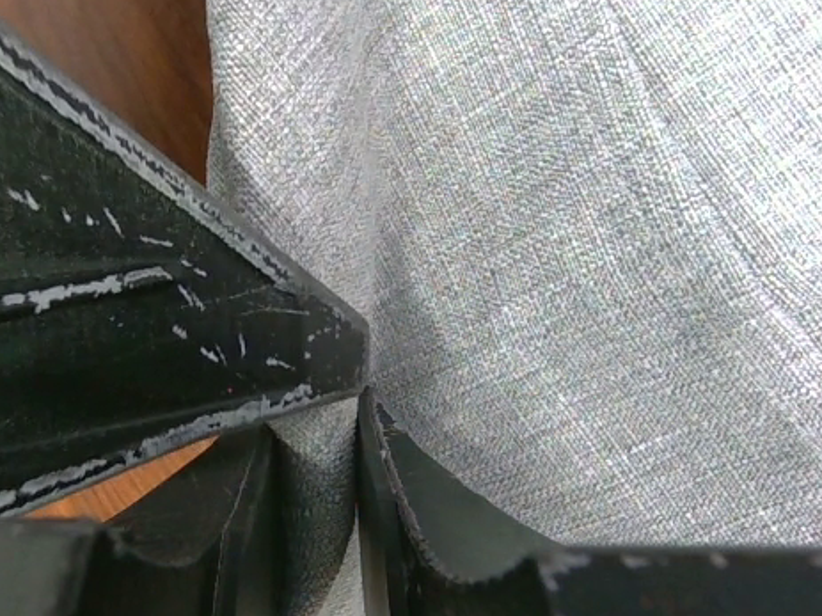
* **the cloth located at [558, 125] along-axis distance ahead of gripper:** 0.8 in
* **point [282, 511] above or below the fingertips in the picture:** below
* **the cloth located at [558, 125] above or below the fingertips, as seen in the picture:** above
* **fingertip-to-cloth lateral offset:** 1.6 in right
